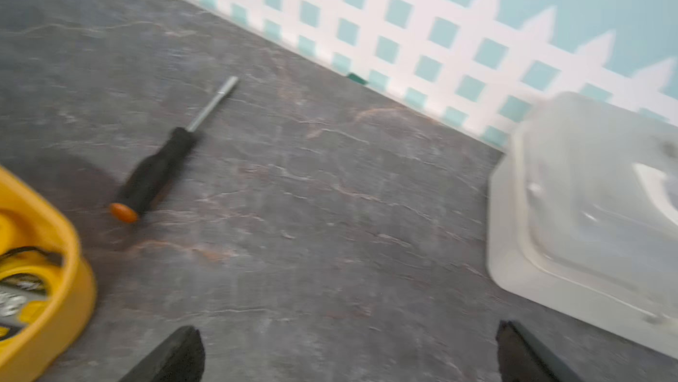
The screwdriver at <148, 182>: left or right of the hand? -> left
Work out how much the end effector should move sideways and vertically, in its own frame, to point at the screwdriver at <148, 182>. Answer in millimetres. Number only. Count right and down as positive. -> (-175, 51)
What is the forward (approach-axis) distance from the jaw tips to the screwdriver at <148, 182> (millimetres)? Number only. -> 183
